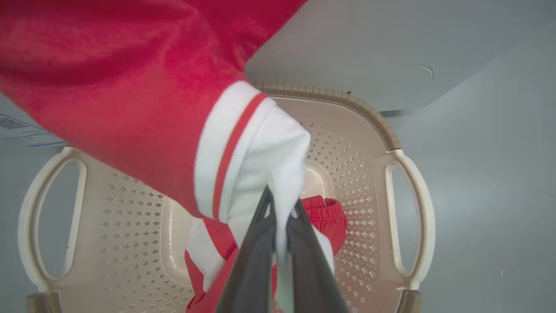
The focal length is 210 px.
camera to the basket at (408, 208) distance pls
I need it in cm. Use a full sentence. The basket at (408, 208) is at a depth of 32.3 cm.
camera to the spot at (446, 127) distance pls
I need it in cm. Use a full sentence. The spot at (446, 127) is at a depth of 36.7 cm.
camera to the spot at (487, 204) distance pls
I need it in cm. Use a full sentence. The spot at (487, 204) is at a depth of 36.2 cm.
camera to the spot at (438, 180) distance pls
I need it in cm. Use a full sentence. The spot at (438, 180) is at a depth of 34.5 cm.
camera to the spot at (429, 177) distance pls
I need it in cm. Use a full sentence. The spot at (429, 177) is at a depth of 34.2 cm.
